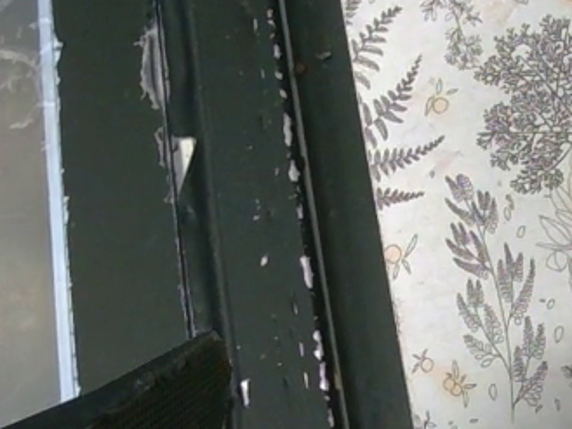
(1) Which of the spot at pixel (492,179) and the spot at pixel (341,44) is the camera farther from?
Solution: spot at pixel (341,44)
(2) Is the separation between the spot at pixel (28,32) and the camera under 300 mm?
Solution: no
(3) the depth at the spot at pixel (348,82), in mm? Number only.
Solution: 369
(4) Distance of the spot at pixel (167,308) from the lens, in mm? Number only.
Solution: 366
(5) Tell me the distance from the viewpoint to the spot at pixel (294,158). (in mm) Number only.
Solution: 367
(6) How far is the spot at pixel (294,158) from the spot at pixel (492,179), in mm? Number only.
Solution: 96
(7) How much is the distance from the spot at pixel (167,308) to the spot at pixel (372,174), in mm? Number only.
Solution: 114
